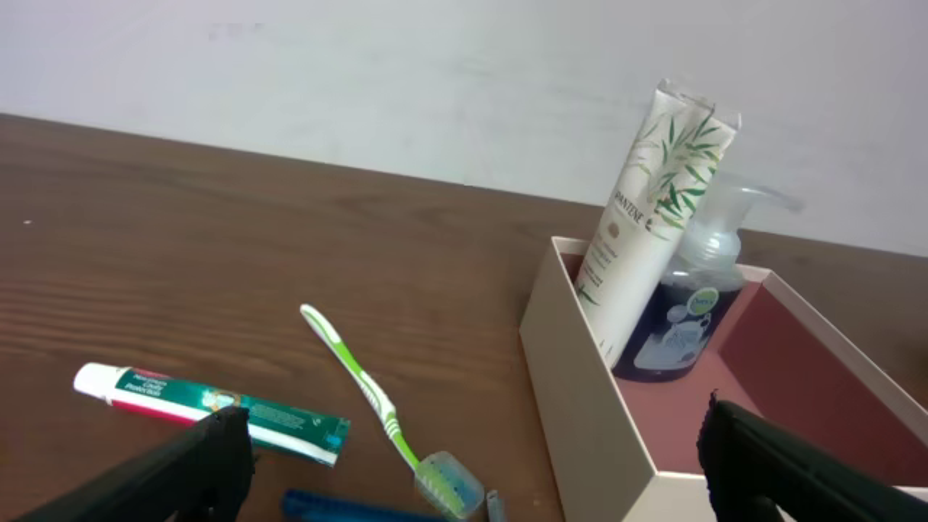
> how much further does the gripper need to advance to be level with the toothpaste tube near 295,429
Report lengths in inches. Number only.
4.8
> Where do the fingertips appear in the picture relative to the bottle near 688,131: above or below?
below
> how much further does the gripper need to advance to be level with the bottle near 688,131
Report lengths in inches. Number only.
7.4
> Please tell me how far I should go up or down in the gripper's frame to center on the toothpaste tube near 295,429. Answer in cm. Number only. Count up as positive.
-12.5
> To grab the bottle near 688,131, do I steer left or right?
right
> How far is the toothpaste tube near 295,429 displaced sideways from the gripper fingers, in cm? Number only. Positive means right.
-9.5
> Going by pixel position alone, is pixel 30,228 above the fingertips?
yes
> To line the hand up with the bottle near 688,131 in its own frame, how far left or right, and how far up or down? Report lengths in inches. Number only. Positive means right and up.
[4.7, 1.0]
